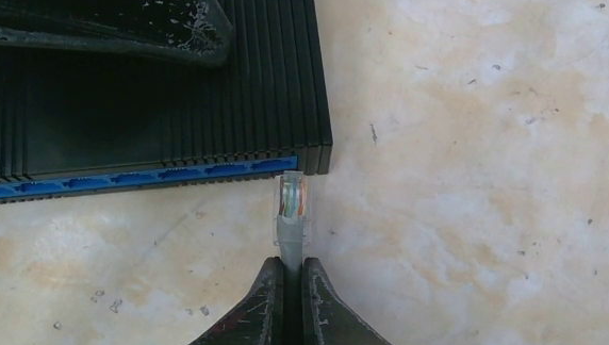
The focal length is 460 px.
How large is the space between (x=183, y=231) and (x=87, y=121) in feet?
0.148

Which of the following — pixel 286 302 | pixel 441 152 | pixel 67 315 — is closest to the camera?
pixel 286 302

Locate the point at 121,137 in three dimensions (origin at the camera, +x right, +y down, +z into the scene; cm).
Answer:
(-5.3, -1.0, 13.6)

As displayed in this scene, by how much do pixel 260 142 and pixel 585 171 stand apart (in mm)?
120

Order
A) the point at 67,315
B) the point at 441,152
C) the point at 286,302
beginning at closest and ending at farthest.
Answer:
the point at 286,302 → the point at 67,315 → the point at 441,152

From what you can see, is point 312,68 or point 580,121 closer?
point 312,68

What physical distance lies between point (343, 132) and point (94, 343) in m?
0.109

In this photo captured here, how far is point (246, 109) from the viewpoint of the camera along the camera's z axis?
0.459 feet

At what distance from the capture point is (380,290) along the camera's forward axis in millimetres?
151

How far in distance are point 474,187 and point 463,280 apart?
3.3 centimetres

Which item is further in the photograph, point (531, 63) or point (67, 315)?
point (531, 63)

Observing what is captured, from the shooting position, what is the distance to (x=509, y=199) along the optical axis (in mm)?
162

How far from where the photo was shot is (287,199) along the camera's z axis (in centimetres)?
13.8

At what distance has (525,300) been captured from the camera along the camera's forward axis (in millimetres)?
152

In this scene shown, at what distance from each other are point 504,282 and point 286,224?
7.8 centimetres

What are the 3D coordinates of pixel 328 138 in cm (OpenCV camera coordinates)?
(0.7, -1.0, 13.7)

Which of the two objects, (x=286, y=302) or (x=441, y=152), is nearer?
(x=286, y=302)

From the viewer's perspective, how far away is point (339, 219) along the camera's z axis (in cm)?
15.7

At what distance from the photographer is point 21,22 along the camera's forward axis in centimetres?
10.9

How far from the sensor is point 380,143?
16.7cm

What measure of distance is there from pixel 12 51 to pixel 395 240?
0.440ft

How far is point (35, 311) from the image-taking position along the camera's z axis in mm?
144

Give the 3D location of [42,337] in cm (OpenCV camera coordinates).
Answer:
(-8.3, 5.2, 14.2)
